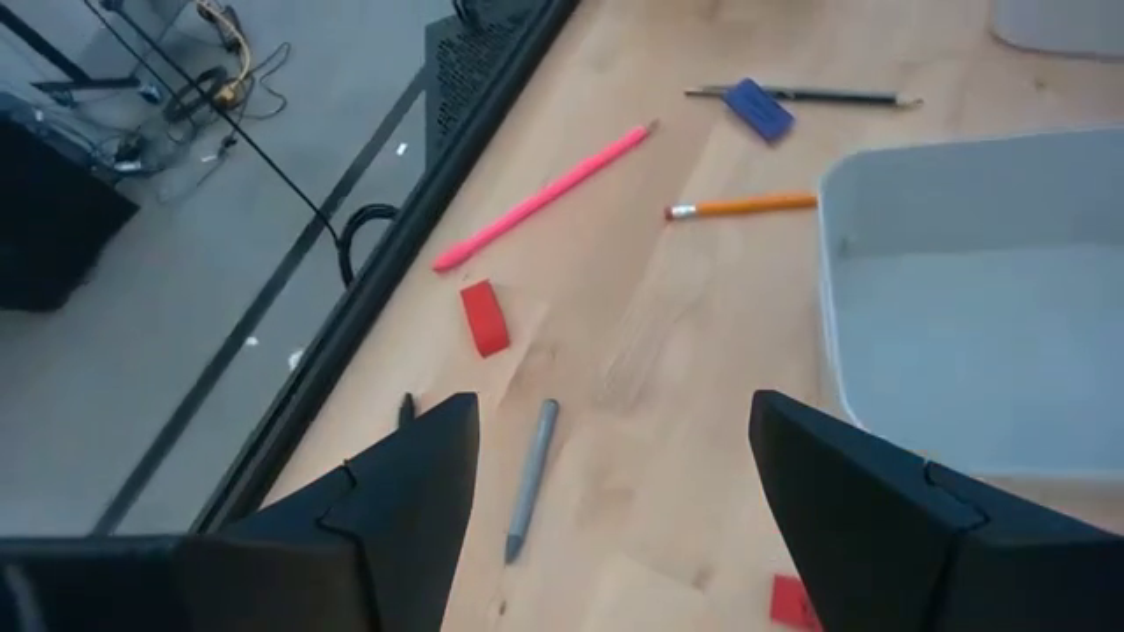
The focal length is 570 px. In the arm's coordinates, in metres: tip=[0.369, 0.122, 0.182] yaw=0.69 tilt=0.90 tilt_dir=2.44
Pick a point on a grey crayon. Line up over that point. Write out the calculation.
Grey crayon: at (525, 476)
Spot straight below the gripper: (680, 561)
Error right in the picture: about -0.077 m
Error up in the picture: about 0.044 m
Picture right, in the arm's axes = (cos(yaw), sin(yaw)) = (cos(0.69), sin(0.69)) = (0.771, 0.637)
Picture up, in the arm's axes = (-sin(yaw), cos(yaw)) = (-0.637, 0.771)
Move = error right * picture right + error up * picture up = -0.077 * (0.771, 0.637) + 0.044 * (-0.637, 0.771) = (-0.087, -0.015) m
New position = tip + move = (0.369, 0.122) + (-0.087, -0.015) = (0.282, 0.107) m
Length of the move = sqrt((-0.087)^2 + (-0.015)^2) = 0.088 m
Already lined up (within 0.02 m)? 0.088 >= 0.02, so no
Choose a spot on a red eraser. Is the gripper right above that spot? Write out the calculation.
Red eraser: at (483, 318)
Spot straight below the gripper: (680, 561)
Error right in the picture: about -0.106 m
Error up in the picture: about 0.143 m
Picture right, in the arm's axes = (cos(yaw), sin(yaw)) = (cos(0.69), sin(0.69)) = (0.771, 0.637)
Picture up, in the arm's axes = (-sin(yaw), cos(yaw)) = (-0.637, 0.771)
Move = error right * picture right + error up * picture up = -0.106 * (0.771, 0.637) + 0.143 * (-0.637, 0.771) = (-0.173, 0.043) m
New position = tip + move = (0.369, 0.122) + (-0.173, 0.043) = (0.196, 0.165) m
Length of the move = sqrt((-0.173)^2 + 0.043^2) = 0.178 m
Lined up (within 0.02 m)? 0.178 >= 0.02, so no
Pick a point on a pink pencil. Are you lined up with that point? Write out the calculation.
Pink pencil: at (543, 193)
Spot straight below the gripper: (680, 561)
Error right in the picture: about -0.069 m
Error up in the picture: about 0.234 m
Picture right, in the arm's axes = (cos(yaw), sin(yaw)) = (cos(0.69), sin(0.69)) = (0.771, 0.637)
Picture up, in the arm's axes = (-sin(yaw), cos(yaw)) = (-0.637, 0.771)
Move = error right * picture right + error up * picture up = -0.069 * (0.771, 0.637) + 0.234 * (-0.637, 0.771) = (-0.202, 0.136) m
New position = tip + move = (0.369, 0.122) + (-0.202, 0.136) = (0.167, 0.258) m
Length of the move = sqrt((-0.202)^2 + 0.136^2) = 0.244 m
Lined up (within 0.02 m)? 0.244 >= 0.02, so no
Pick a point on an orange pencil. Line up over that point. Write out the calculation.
Orange pencil: at (742, 209)
Spot straight below the gripper: (680, 561)
Error right in the picture: about 0.057 m
Error up in the picture: about 0.197 m
Picture right, in the arm's axes = (cos(yaw), sin(yaw)) = (cos(0.69), sin(0.69)) = (0.771, 0.637)
Picture up, in the arm's axes = (-sin(yaw), cos(yaw)) = (-0.637, 0.771)
Move = error right * picture right + error up * picture up = 0.057 * (0.771, 0.637) + 0.197 * (-0.637, 0.771) = (-0.082, 0.188) m
New position = tip + move = (0.369, 0.122) + (-0.082, 0.188) = (0.287, 0.310) m
Length of the move = sqrt((-0.082)^2 + 0.188^2) = 0.205 m
Already lined up (within 0.02 m)? 0.205 >= 0.02, so no
